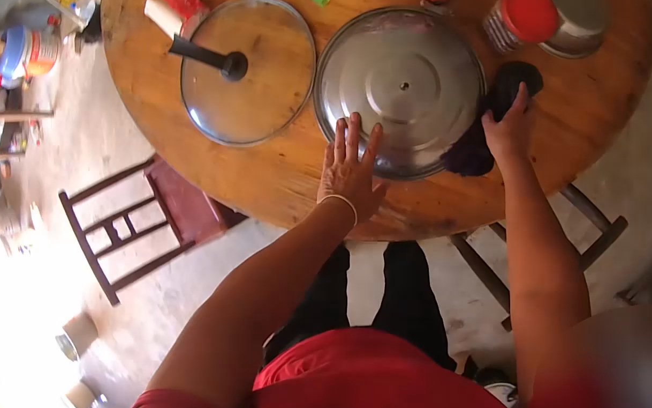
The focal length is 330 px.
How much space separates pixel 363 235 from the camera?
65.8 cm

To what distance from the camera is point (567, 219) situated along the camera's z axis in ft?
3.486

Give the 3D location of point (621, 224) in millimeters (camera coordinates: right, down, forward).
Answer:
(692, 76, 546)

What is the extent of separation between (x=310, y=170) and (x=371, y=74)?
0.222 m

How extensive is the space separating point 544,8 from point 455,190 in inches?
14.36

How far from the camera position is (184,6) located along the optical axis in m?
0.547

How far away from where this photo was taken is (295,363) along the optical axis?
0.412 meters

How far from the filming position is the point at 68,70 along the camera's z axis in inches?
57.69

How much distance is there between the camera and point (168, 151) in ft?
2.208

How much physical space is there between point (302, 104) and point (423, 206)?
30.0 centimetres

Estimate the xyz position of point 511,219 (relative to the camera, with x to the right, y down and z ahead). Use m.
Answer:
(0.240, 0.026, 0.381)

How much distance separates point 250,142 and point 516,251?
0.508 meters

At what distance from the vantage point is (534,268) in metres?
0.307

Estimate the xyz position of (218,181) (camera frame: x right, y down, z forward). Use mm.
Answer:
(-227, -43, 666)

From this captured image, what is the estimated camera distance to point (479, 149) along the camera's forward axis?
1.684ft

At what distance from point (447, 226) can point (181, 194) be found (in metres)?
0.898

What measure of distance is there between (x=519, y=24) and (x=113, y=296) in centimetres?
116.5

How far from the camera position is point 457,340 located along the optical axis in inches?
51.39
